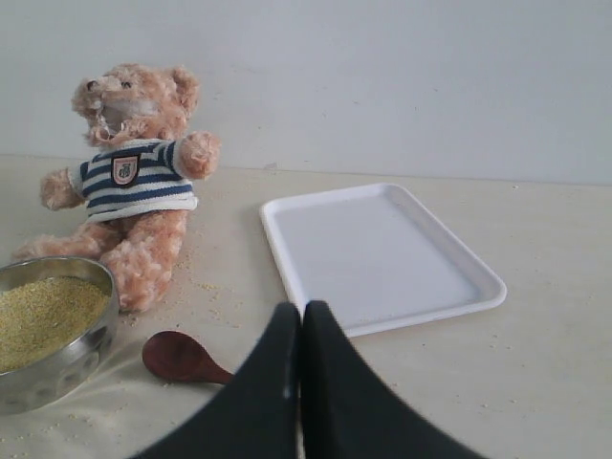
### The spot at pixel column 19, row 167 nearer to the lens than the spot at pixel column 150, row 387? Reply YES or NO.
NO

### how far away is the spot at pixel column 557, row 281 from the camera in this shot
46 cm

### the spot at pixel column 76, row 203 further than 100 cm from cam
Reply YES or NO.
NO

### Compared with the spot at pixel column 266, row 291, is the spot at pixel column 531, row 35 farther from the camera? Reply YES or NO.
YES

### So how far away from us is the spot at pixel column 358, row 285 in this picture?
46 cm

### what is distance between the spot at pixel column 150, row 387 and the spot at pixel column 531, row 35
55 cm

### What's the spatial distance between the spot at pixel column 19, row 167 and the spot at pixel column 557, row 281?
78 cm

